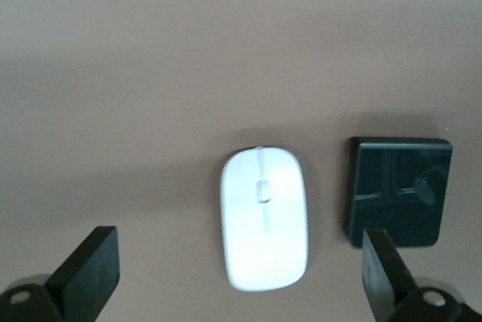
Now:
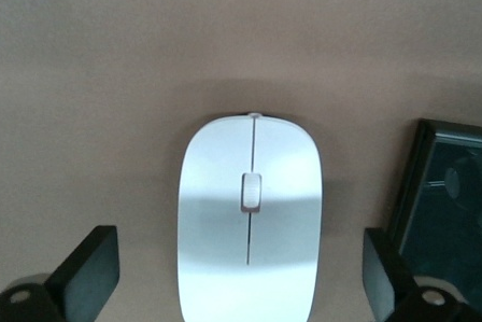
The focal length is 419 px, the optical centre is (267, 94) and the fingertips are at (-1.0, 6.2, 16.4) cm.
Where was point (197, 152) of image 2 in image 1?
[228, 173]
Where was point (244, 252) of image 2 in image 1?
[262, 228]
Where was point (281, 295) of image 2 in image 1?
[286, 253]
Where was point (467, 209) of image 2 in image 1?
[385, 187]
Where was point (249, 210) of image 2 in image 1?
[262, 202]
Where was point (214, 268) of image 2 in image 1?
[246, 240]
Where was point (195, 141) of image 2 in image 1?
[227, 167]
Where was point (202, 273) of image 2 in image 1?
[240, 244]
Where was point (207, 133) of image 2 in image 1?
[232, 161]
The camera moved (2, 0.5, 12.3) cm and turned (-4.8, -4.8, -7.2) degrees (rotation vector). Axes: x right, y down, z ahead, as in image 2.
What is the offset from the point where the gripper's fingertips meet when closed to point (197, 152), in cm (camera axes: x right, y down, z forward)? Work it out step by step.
In image 1: (228, 173)
Lens distortion: small
Corrected for the turn = (228, 173) rotated by (4.8, 4.8, 7.2) degrees = (256, 134)
Parallax in x = 256 − 197 = 59 px
Pixels from centre = 256 − 267 = -11 px
Depth = (focal length × move right − pixels from centre × move ahead) ÷ parallax = (419 × 2 − (-11) × 12.3) ÷ 59 = (838 − (-135.3)) ÷ 59 = 973.3 ÷ 59 = 16.5 cm
Right of the camera = (x − centre x) × depth ÷ focal length = (197 − 267) × 16.5 ÷ 419 = -2.8 cm
Down from the camera = (y − centre y) × depth ÷ focal length = (152 − 94) × 16.5 ÷ 419 = 2.3 cm
From the fingertips = (right, down, depth) − fingertips = (-2.8, 2.3, 16.5) − (-1.0, 6.2, 16.4) = (-1.8, -3.9, 0.1) cm
Is that point where the fingertips would close? no
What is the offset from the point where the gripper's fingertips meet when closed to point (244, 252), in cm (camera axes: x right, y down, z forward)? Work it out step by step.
In image 1: (262, 228)
Lens distortion: small
Corrected for the turn = (262, 228) rotated by (4.8, 4.8, 7.2) degrees = (283, 191)
Parallax in y = 191 − 252 = -61 px
Pixels from centre = 191 − 94 = 97 px
Depth = (focal length × move down − pixels from centre × move ahead) ÷ parallax = (419 × 0.5 − 97 × 12.3) ÷ (-61) = (209.5 − 1193.1) ÷ (-61) = -983.6 ÷ (-61) = 16.1 cm
Right of the camera = (x − centre x) × depth ÷ focal length = (244 − 267) × 16.1 ÷ 419 = -0.9 cm
Down from the camera = (y − centre y) × depth ÷ focal length = (252 − 94) × 16.1 ÷ 419 = 6.1 cm
From the fingertips = (right, down, depth) − fingertips = (-0.9, 6.1, 16.1) − (-1.0, 6.2, 16.4) = (0.1, -0.1, -0.3) cm
Is that point where the fingertips would close? yes
